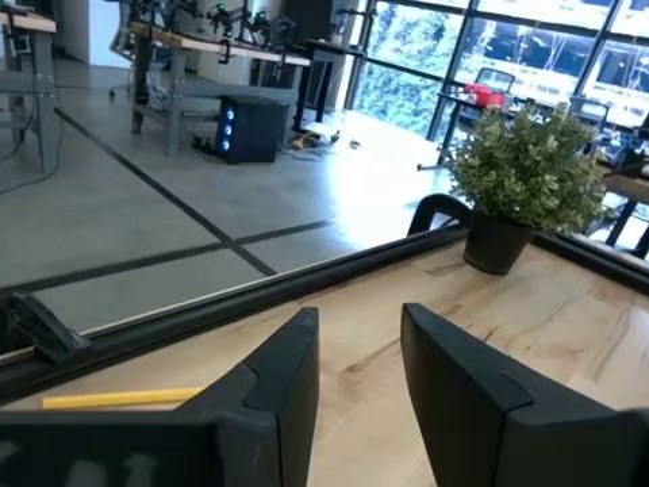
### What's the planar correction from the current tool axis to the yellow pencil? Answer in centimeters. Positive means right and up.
-12.7, -13.2

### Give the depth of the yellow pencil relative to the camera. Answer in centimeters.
28.2

